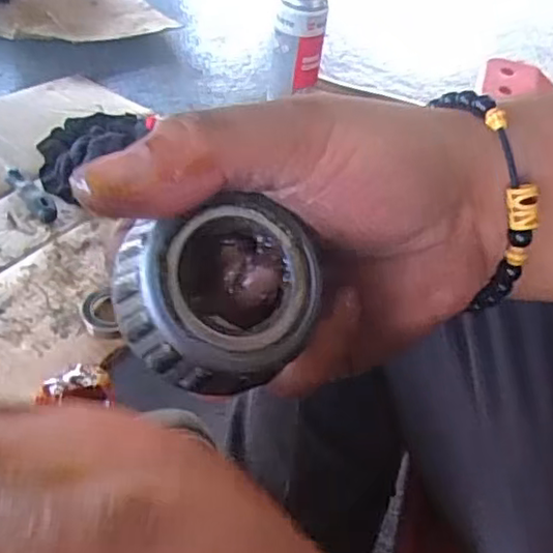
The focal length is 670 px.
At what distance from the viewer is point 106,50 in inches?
41.64

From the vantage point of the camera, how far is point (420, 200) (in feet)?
0.62

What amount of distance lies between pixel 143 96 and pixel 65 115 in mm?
140

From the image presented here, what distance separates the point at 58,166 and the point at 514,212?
726mm

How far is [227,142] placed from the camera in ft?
0.53

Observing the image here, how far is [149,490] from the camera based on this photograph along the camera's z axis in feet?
0.34

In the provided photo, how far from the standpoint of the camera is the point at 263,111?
17.1 centimetres

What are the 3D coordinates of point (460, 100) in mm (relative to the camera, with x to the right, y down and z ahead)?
(61, -58, 225)

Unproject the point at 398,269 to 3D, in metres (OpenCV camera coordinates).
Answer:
(0.036, -0.002, 0.205)

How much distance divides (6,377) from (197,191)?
525 millimetres

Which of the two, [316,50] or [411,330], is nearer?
[411,330]

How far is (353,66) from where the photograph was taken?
3.739 ft

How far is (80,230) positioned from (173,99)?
0.34 metres

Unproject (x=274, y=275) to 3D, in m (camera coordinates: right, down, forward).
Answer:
(0.000, 0.000, 0.176)

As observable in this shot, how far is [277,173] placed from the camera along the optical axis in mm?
169

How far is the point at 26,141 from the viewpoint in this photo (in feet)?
2.87

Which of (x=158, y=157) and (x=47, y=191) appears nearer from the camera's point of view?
(x=158, y=157)

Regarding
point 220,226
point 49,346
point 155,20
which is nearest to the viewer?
point 220,226

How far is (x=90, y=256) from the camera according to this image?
742 mm

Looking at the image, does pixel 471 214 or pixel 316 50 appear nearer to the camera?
pixel 471 214

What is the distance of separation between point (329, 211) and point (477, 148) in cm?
6.2

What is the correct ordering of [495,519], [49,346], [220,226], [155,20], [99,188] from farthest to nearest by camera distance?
[155,20]
[49,346]
[495,519]
[220,226]
[99,188]

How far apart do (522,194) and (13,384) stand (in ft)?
1.72
